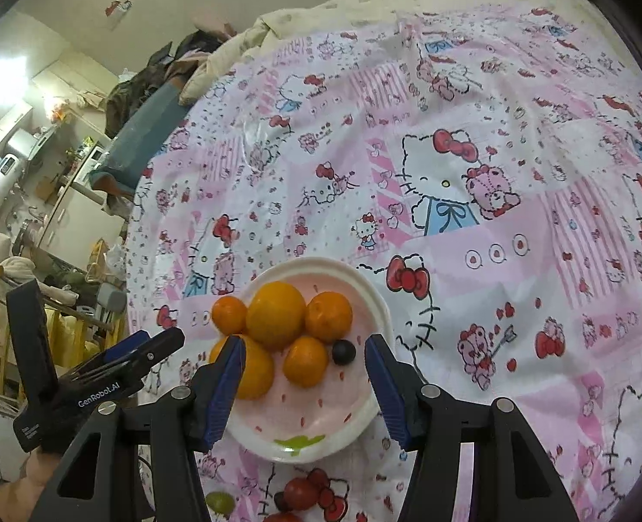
Depth estimate for pixel (242, 459), please.
(A) 21.3 cm
(B) 13.4 cm
(C) 8.4 cm
(D) 5.2 cm
A
is pixel (362, 257) behind pixel (192, 188) depth-wise
(A) No
(B) Yes
A
Using depth, how far is pixel (192, 188) from pixel (284, 73)?
(A) 15.8 cm
(B) 31.0 cm
(C) 60.9 cm
(D) 8.1 cm
B
Compute the depth of pixel (248, 176) in camera coordinates.
(A) 57.7 cm
(B) 40.7 cm
(C) 81.9 cm
B
Guess how far pixel (353, 256) is from the lens.
(A) 43.4 cm
(B) 25.7 cm
B
What's the range from the camera to pixel (491, 123)?
(A) 22.1 cm
(B) 41.7 cm
A
Pixel (491, 123) and pixel (248, 176): distance?
(A) 154.1 cm
(B) 17.3 cm
(C) 35.8 cm
(D) 74.3 cm
C
